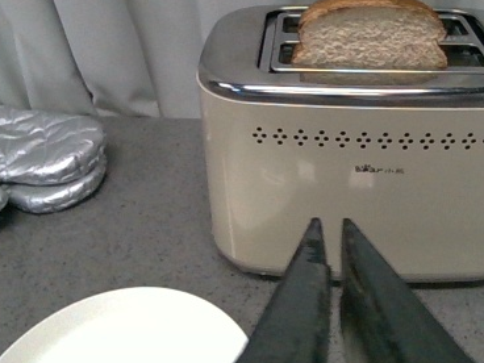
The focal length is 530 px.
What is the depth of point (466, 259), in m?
0.390
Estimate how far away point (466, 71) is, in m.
0.340
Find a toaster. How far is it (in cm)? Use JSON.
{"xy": [430, 157], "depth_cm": 34.1}
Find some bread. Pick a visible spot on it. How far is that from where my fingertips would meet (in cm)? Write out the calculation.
Where the fingertips would meet: at (316, 231), depth ≈ 10.0 cm
Bread: at (355, 29), depth ≈ 33.9 cm
Ahead = object depth - fingertip depth = 33.9 - 10.0 = 23.9 cm
Right of the fingertips ≈ 4.4 cm
Down from the fingertips ≈ -7.7 cm
Distance = √(ahead² + right² + down²) = √(23.9² + 4.4² + (-7.7)²) = 25.5 cm
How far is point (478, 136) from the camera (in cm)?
33.3
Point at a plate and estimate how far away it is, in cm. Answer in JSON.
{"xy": [133, 354], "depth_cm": 36.2}
